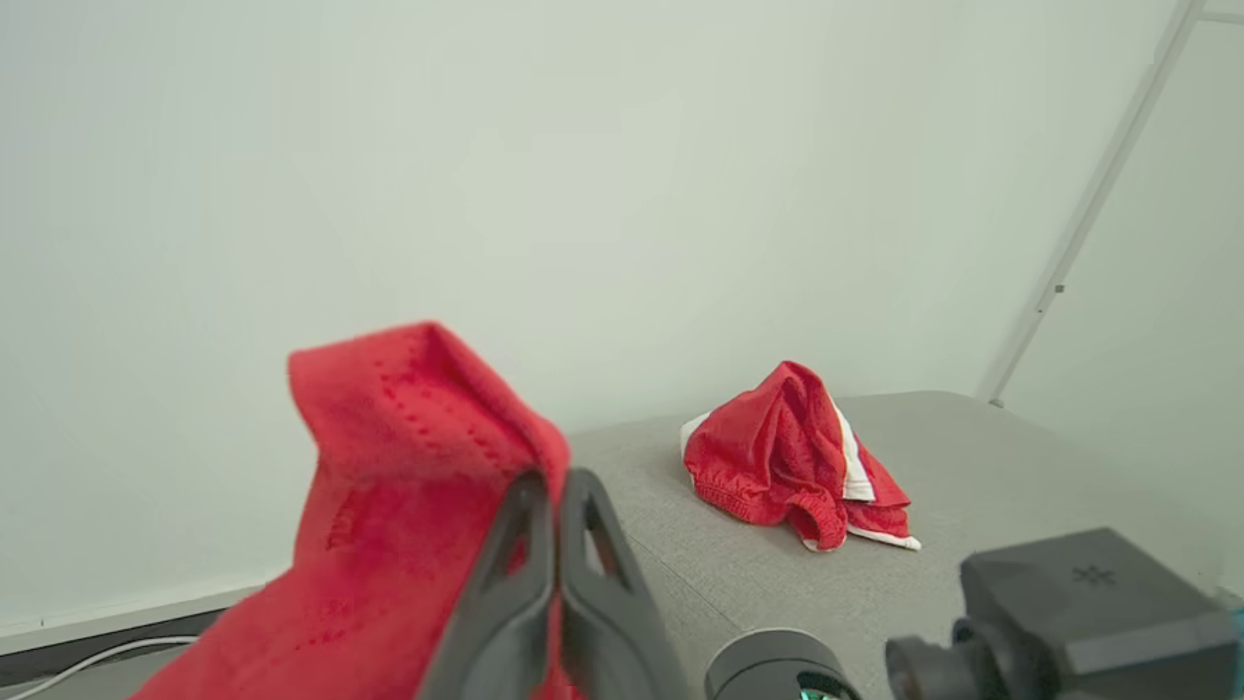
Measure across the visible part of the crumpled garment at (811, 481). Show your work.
True size ≈ 10.5 cm
Endpoints: (753, 524), (862, 444)
Apparent size = √((862 − 753)² + (524 − 444)²) = 135 px
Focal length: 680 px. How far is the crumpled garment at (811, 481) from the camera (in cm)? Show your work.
Distance from the camera = focal length × true size / apparent size = 680 × 10.5 / 135 = 52.9 cm
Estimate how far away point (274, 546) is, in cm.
71.8
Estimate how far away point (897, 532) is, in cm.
55.1
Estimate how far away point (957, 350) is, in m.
1.353
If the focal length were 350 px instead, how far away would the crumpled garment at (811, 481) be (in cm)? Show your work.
Distance from the camera = focal length × true size / apparent size = 350 × 10.5 / 135 = 27.2 cm
